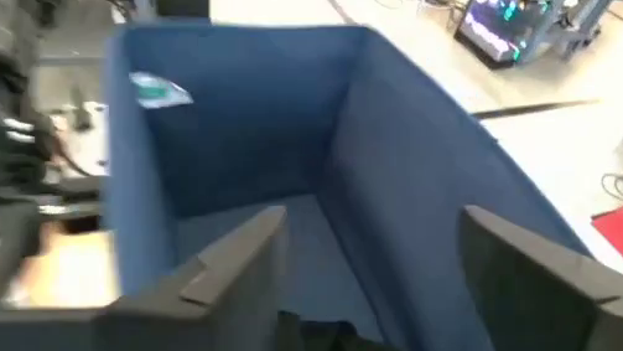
Report the depth value at pixel x=587, y=346. Answer in inches. Number only.
2.3
Tell me the distance from the camera to pixel x=172, y=127. Answer in inches. Number only.
16.0
What's the distance from my viewpoint to pixel x=534, y=221 (inches)? Number only.
11.4
